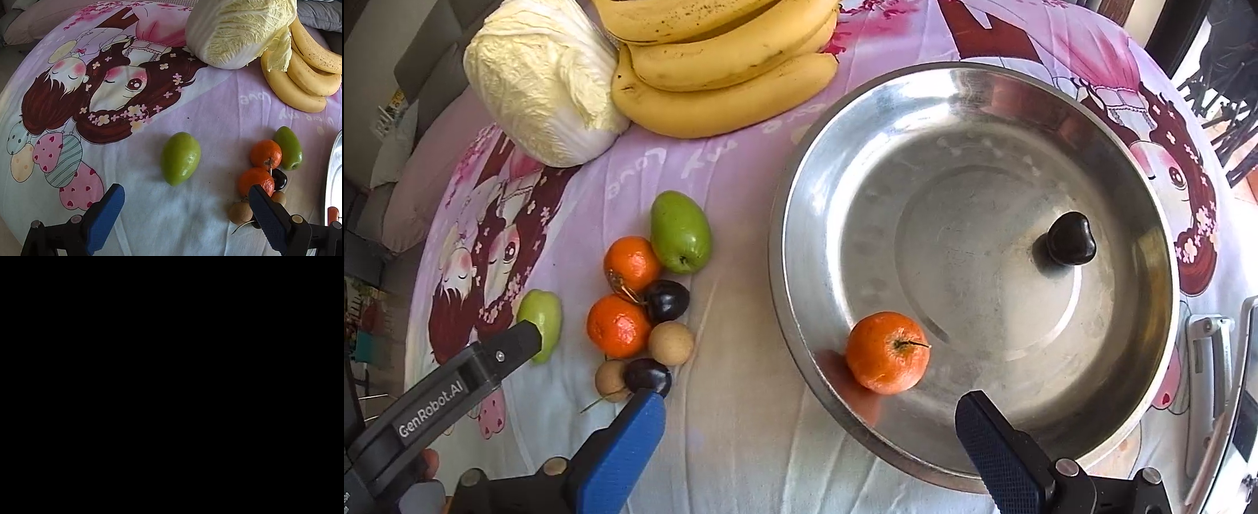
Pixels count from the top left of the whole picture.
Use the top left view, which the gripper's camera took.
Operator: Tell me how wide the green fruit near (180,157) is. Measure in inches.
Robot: 1.5in
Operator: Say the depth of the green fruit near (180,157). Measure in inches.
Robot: 5.9in
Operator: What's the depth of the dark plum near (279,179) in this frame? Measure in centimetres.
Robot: 16.1cm
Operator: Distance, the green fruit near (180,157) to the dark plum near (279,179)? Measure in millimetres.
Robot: 118mm
